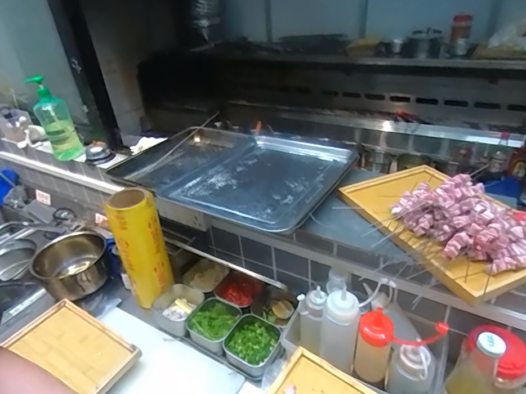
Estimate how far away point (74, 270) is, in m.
0.894
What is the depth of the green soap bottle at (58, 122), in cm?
114.6
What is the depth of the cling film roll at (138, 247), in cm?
84.2
